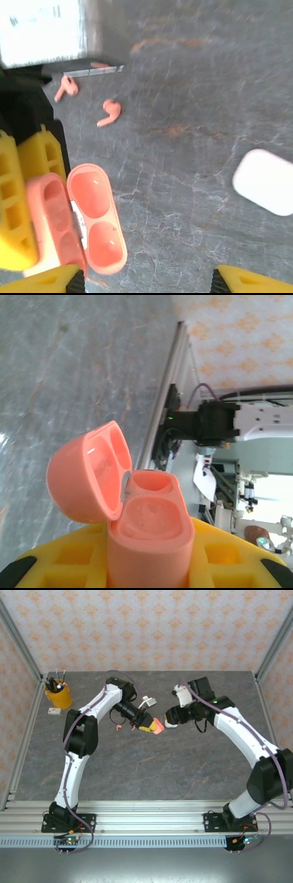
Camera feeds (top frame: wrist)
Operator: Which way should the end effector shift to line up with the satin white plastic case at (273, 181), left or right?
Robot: right
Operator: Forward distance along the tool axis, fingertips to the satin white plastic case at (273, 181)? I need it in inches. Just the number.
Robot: 5.8
